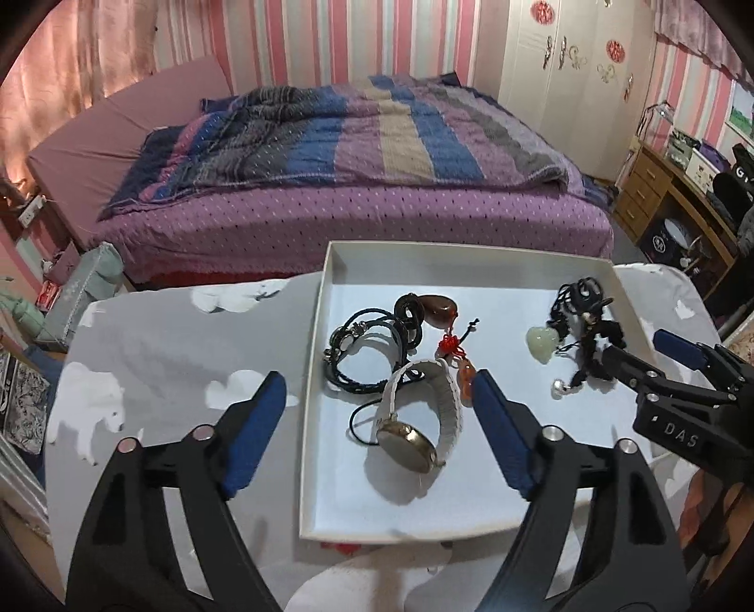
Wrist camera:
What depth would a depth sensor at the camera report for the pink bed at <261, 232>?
Maybe 84.3 centimeters.
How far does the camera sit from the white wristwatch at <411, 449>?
Depth: 15.5 centimeters.
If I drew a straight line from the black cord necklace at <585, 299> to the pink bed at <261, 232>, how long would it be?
My estimate is 85.7 centimeters.
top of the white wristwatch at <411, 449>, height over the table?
Its top is 4.0 centimeters up.
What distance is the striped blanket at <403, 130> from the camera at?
105.2 centimeters from the camera.
